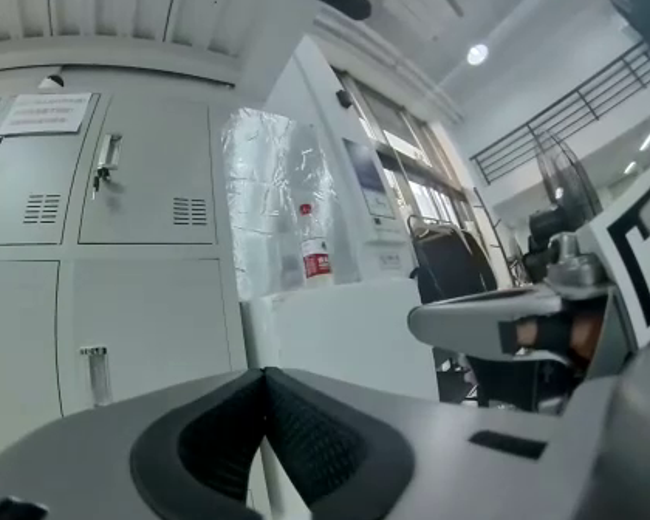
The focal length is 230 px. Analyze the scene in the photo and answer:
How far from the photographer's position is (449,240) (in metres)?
1.777

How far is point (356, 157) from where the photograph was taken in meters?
1.753

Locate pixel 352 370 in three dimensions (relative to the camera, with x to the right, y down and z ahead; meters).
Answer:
(0.061, 0.222, 0.458)

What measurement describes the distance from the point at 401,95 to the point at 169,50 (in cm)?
458.2

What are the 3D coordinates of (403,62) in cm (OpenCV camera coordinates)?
(159.8, -347.8, 353.8)

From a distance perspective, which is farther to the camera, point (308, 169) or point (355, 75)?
point (355, 75)

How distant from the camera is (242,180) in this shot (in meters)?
0.599

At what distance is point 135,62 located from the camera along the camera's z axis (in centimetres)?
78.7

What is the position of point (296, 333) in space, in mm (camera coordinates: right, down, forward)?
(-47, 130, 401)

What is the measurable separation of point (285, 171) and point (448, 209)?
3.663 meters

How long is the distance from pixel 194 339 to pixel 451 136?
6391mm

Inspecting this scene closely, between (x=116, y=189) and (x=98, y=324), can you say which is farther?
(x=116, y=189)

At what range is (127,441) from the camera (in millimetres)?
39

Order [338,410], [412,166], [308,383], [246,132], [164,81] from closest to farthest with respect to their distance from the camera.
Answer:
1. [338,410]
2. [308,383]
3. [246,132]
4. [164,81]
5. [412,166]

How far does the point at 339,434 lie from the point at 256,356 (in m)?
0.375

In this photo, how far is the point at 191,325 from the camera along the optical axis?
34.4 centimetres

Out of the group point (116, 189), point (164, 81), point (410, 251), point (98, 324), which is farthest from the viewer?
point (410, 251)

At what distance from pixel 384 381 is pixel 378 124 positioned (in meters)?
3.498

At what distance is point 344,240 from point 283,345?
466 mm

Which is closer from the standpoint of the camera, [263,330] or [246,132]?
[263,330]

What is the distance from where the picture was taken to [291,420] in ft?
0.277

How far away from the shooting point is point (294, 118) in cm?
149.4

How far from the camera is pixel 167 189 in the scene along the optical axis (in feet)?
1.263
